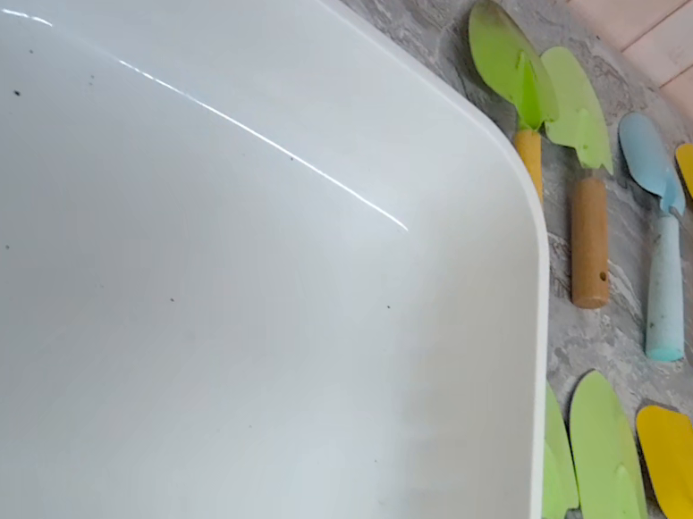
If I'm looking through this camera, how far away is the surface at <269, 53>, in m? Around 0.238 m.
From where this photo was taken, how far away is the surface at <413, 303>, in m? Around 0.289 m.
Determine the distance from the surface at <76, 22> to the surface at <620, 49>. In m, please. Around 0.457 m.
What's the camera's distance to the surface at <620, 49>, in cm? Around 52.9 cm.
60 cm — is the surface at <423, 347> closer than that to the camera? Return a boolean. True
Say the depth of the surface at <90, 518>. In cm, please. Around 19.8 cm.
